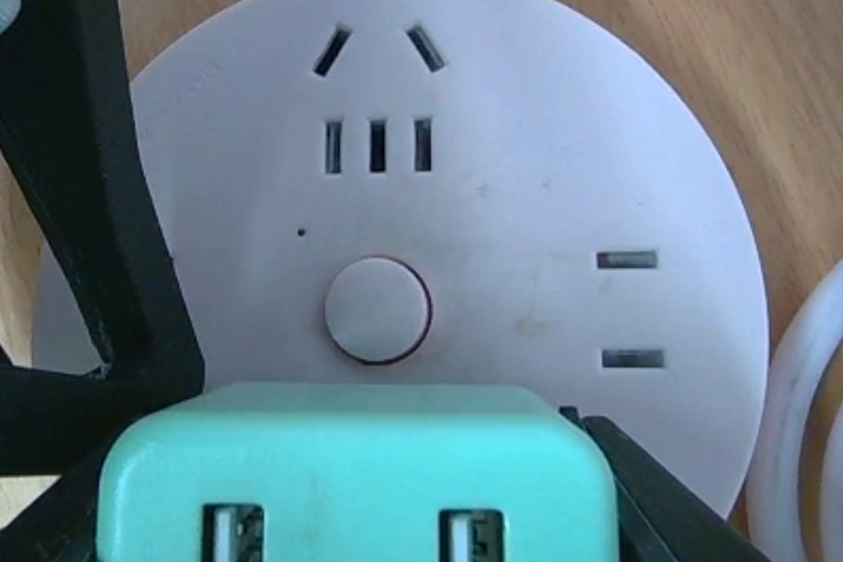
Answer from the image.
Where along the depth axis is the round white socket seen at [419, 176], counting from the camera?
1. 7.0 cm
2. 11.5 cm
2
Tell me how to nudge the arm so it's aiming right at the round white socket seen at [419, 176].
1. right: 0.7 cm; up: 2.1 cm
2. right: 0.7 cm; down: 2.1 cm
1
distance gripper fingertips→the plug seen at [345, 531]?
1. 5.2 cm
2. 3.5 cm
2
